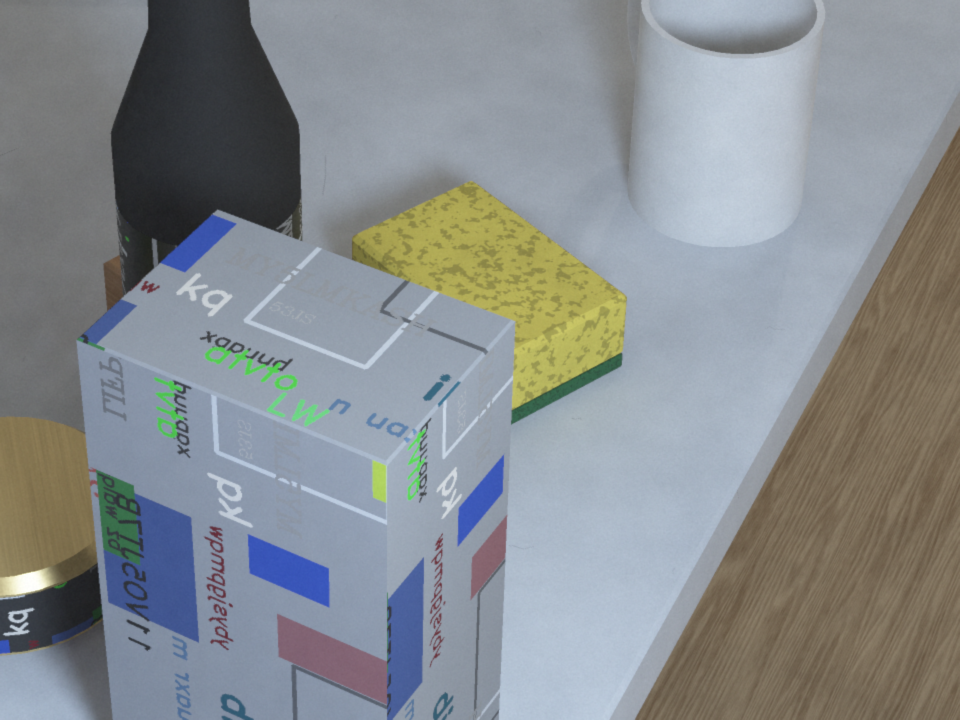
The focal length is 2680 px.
Seen from the camera, of the surface at (x=258, y=595) and the sponge at (x=508, y=283) the further one is the sponge at (x=508, y=283).
The camera is separated from the surface at (x=715, y=166) by 40.0 in.
Comparing the surface at (x=124, y=343) and the surface at (x=896, y=455), the smaller distance from the camera belongs to the surface at (x=124, y=343).
Between the surface at (x=665, y=145) and the surface at (x=251, y=578), the one that comes first in depth is the surface at (x=251, y=578).
